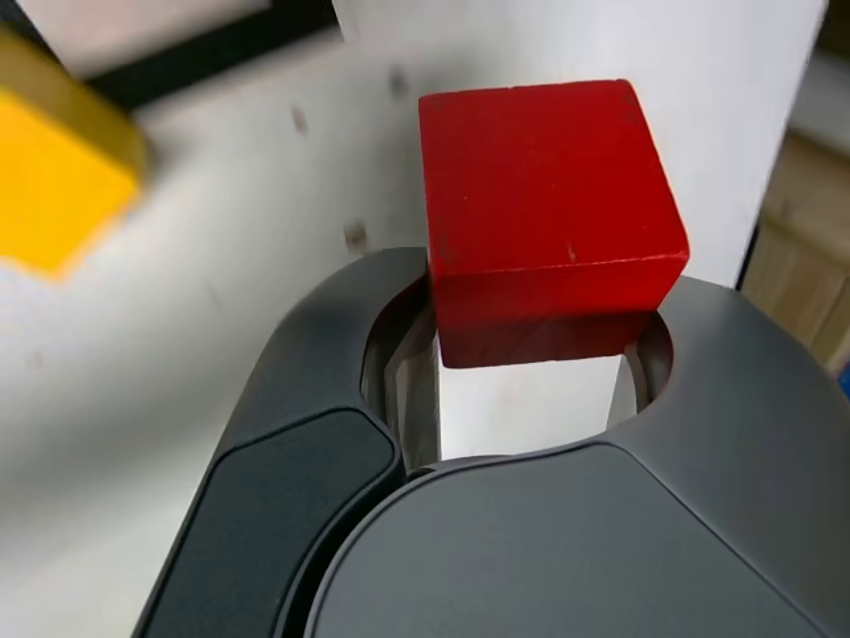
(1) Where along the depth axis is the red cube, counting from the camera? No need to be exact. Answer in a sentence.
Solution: The distance from the camera to the red cube comes out to 8 centimetres.
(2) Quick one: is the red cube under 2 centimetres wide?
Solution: no
